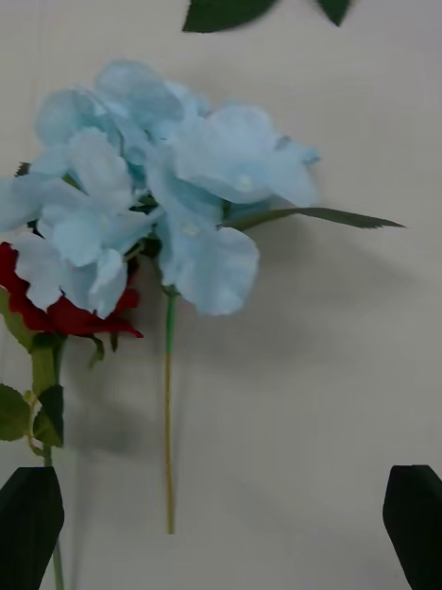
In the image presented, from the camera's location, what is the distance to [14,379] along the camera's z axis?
0.28 m

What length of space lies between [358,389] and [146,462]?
0.15 meters

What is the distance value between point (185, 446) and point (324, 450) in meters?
0.09

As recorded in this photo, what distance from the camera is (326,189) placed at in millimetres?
228

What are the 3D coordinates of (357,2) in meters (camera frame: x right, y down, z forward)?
(0.080, -0.173, 0.217)

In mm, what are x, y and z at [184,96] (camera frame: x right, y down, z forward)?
(-20, -111, 206)

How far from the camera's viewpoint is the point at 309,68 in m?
0.23

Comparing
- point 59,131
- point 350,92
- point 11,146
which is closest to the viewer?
point 59,131

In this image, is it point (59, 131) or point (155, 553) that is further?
point (155, 553)

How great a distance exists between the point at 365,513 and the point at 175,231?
213 mm

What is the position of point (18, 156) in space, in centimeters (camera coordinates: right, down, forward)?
(-15.0, -10.3, 27.0)

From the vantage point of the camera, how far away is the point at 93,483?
10.73 inches

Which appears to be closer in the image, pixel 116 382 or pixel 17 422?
pixel 17 422

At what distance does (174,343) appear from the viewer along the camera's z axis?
0.25m

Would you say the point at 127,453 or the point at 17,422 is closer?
the point at 17,422

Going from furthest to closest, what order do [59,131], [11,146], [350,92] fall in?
[11,146] > [350,92] > [59,131]

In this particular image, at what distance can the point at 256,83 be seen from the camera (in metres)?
0.23

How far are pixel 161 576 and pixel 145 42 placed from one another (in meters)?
0.37

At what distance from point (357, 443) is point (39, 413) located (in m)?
0.19

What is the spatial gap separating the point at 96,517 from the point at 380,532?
0.20 m

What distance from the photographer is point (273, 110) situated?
23.1 cm

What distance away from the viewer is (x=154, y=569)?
0.27 m

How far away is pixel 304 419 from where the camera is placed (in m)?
0.24
